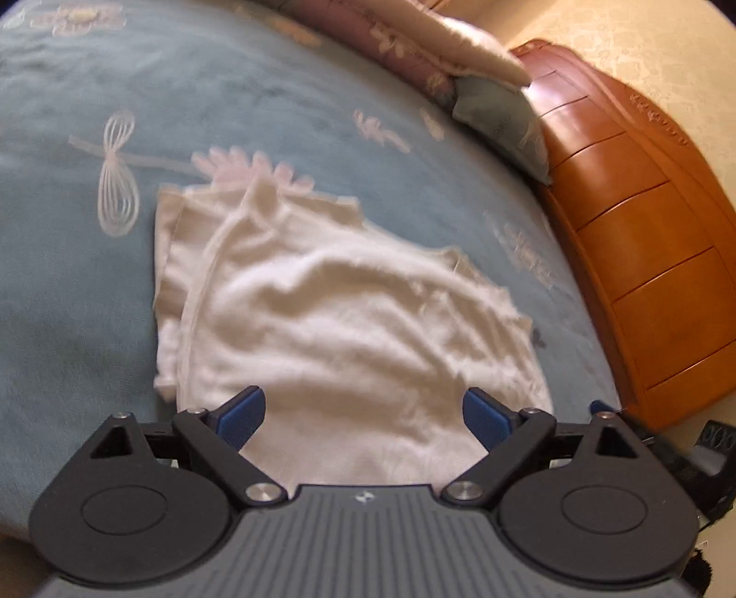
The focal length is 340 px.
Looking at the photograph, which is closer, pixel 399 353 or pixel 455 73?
pixel 399 353

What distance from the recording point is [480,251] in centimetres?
49.9

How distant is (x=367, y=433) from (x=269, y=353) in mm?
86

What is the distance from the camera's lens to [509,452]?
0.243 ft

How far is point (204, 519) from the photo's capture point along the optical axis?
5.0cm

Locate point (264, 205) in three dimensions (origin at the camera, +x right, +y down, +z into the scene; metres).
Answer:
(-0.075, -0.079, 0.243)

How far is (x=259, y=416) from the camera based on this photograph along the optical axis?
12.8 cm

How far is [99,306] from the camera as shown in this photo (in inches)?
6.06

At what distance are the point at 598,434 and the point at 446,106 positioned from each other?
1.024m

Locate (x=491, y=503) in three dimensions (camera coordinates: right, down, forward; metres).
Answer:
(0.027, 0.041, 0.061)

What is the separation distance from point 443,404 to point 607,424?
0.669 ft

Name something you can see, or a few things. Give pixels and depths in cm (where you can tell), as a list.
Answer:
- wooden headboard (644, 230): 71.4 cm
- white shirt (350, 322): 25.1 cm
- blue bedspread (69, 276)

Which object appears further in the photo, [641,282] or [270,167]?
[641,282]

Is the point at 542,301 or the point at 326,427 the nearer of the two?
the point at 326,427

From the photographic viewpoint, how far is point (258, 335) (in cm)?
19.8

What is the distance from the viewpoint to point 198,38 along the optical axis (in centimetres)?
33.7

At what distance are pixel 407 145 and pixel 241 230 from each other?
1.400 ft

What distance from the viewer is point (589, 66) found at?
3.152 ft
